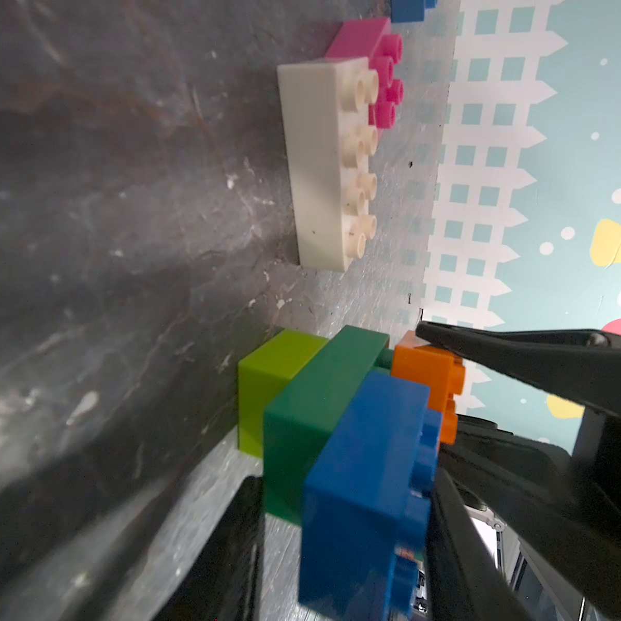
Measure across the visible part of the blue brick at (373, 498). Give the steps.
Physical size ≈ 2.8 cm
Edges: (304, 488), (429, 507)
Size in pixels = √((429 − 304)² + (507 − 488)²) = 126 px
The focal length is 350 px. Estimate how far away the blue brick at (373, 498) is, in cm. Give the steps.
Distance = focal length × physical size ÷ size in pixels = 350 × 2.8 ÷ 126 = 7.8 cm
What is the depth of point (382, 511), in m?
0.072
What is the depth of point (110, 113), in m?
0.059
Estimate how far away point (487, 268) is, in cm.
62.5
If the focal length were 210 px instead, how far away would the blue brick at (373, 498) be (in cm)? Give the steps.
Distance = focal length × physical size ÷ size in pixels = 210 × 2.8 ÷ 126 = 4.7 cm
